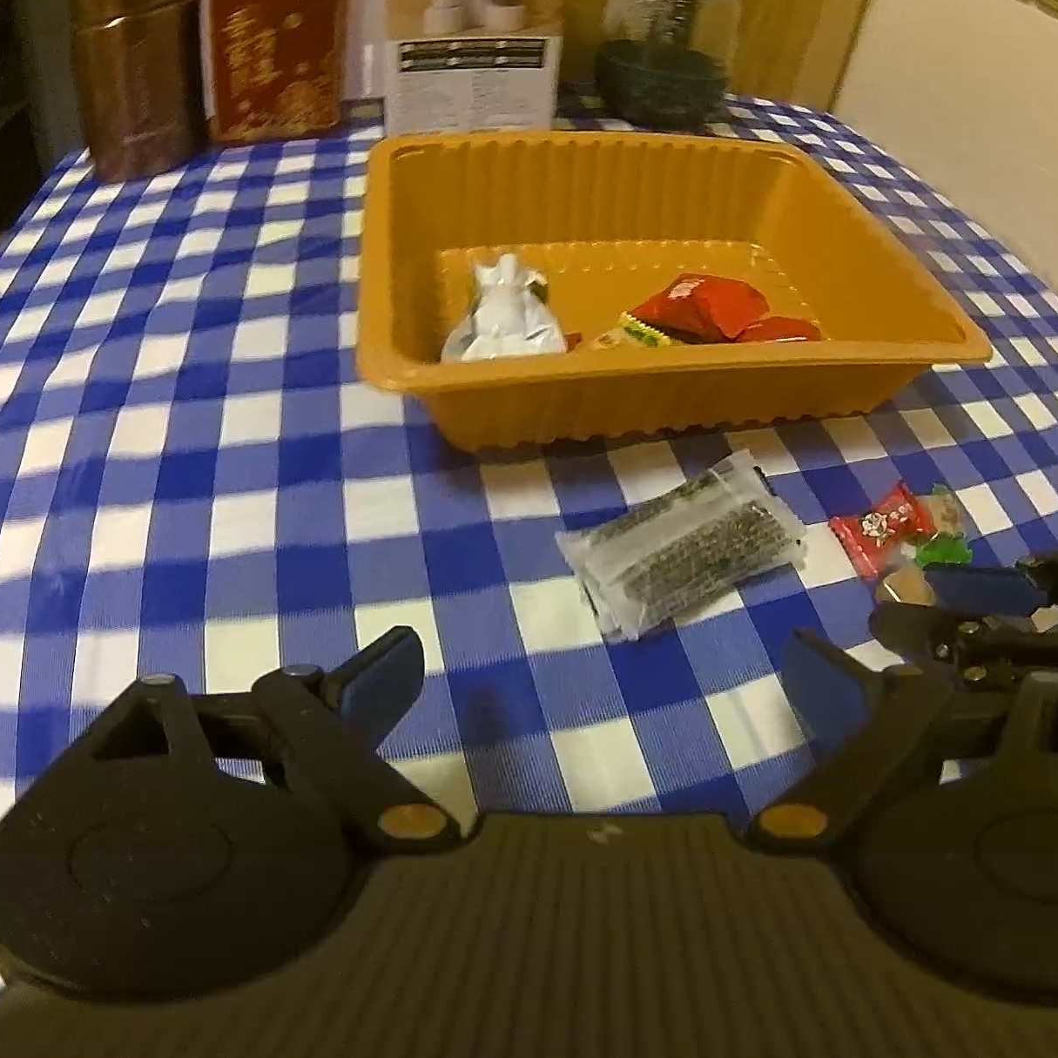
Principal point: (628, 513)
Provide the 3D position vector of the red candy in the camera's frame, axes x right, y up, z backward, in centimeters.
(11.3, -2.0, -25.1)
